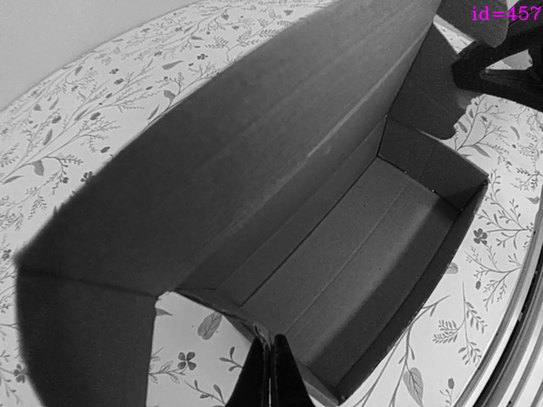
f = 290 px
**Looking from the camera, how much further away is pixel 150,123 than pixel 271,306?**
114 mm.

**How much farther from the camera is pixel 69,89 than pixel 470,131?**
64 mm.

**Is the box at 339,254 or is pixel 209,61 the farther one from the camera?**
Pixel 209,61.

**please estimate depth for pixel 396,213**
217 mm.

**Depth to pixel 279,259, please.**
194 mm.

